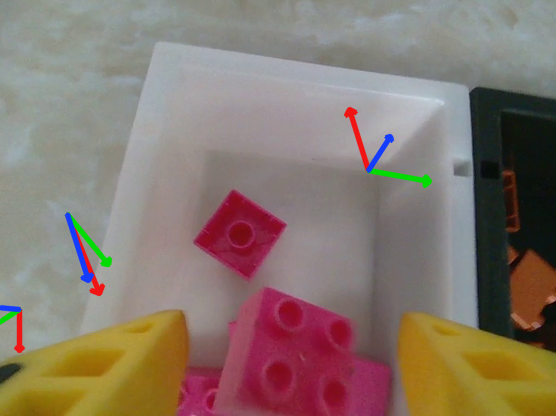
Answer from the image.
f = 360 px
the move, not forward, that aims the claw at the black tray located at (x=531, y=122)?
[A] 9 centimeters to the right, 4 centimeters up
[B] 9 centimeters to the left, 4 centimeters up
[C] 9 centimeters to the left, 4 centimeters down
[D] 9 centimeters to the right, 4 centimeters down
[A] 9 centimeters to the right, 4 centimeters up
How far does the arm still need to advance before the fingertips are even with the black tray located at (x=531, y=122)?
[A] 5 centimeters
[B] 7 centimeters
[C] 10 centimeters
[B] 7 centimeters
